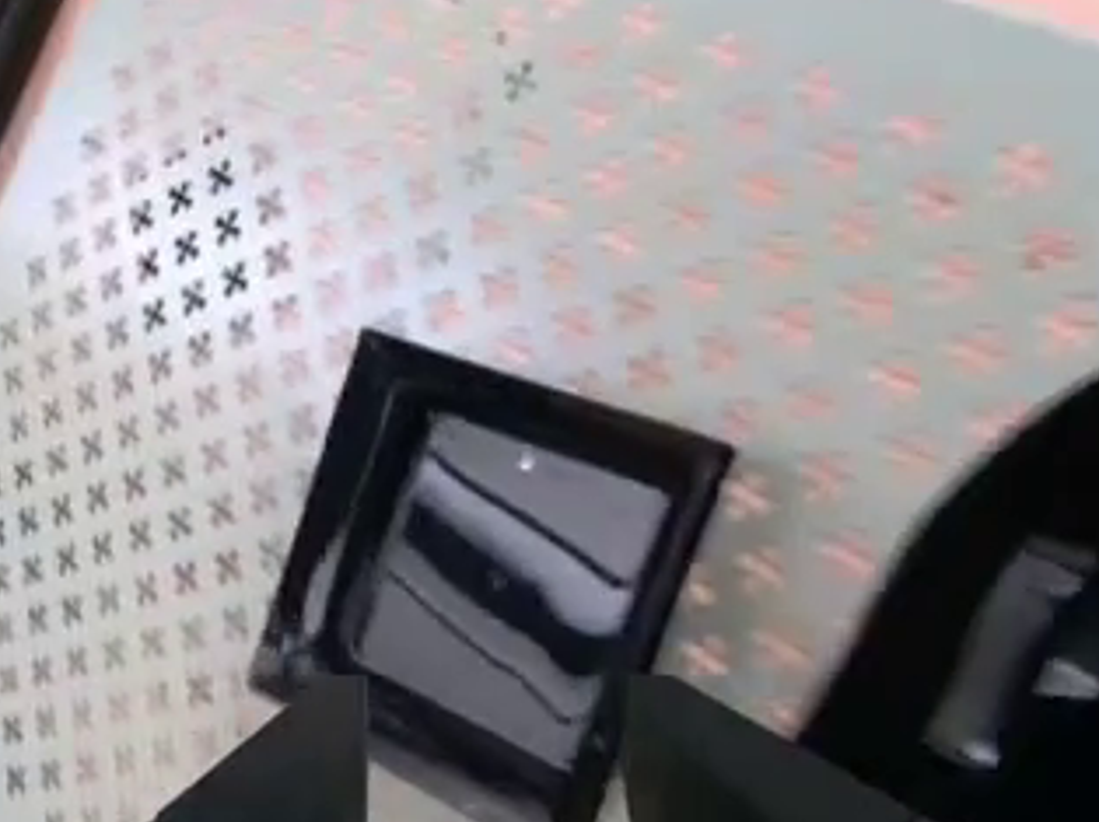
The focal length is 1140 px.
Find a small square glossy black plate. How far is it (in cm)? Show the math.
Location: (509, 501)
Opposite edges: (409, 774), (549, 389)
Apparent span = sqrt((549 - 409)**2 + (774 - 389)**2) = 410 px
Physical span ~ 6.3 cm
Distance = focal length * physical span / apparent span = 1140 * 6.3 / 410 = 17.5 cm
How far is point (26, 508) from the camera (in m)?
0.256
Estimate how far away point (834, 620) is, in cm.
15.9
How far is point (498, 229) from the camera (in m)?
0.194
